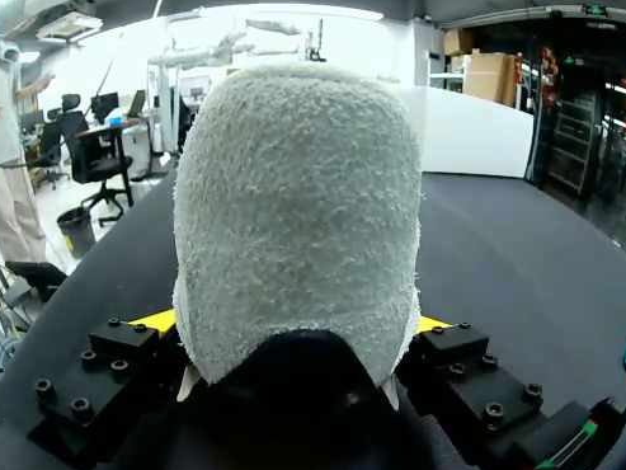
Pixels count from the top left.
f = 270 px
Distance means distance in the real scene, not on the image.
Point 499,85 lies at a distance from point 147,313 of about 3.57m.
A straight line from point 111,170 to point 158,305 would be 2.12m long.
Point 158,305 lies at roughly 0.14m from the camera.
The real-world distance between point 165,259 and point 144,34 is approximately 5.29m.
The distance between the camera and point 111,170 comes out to 1.60m.
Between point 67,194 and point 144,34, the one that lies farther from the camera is point 144,34.
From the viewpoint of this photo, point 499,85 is 2.22m away.
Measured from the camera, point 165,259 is 0.18m away.
